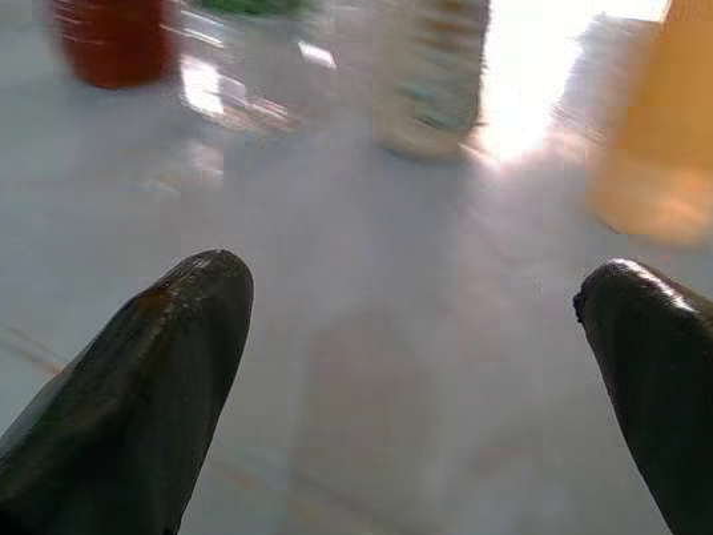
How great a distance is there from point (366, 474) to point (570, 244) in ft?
0.464

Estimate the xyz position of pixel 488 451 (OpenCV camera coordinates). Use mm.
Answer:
(34, 47, 139)

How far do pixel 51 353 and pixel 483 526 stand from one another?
126 mm

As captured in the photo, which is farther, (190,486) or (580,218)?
(580,218)

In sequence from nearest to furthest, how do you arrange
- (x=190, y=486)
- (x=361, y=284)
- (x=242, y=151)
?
(x=190, y=486) → (x=361, y=284) → (x=242, y=151)

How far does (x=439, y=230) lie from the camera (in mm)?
227

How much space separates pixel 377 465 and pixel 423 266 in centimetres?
8.7

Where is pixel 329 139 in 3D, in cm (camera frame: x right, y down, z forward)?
(-1.4, -6.8, 28.4)

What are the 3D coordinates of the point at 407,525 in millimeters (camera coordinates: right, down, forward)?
(12, 59, 125)

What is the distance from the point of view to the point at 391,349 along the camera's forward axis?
0.165 m

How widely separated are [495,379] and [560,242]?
0.093 meters

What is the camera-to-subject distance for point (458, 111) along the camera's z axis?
10.50 inches

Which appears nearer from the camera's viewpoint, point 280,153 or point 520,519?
point 520,519

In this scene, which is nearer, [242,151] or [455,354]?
[455,354]

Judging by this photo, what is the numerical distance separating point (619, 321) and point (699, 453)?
2.6 centimetres

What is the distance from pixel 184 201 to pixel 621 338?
0.185 m

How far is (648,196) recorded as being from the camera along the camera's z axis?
22.4 centimetres

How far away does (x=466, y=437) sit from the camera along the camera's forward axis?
5.59 inches

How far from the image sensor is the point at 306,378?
0.153m

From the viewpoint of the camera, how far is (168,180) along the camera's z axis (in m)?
0.240

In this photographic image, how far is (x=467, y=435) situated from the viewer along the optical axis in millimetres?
142

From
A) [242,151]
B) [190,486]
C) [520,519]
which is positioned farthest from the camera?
[242,151]

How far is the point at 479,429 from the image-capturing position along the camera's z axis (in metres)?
0.144
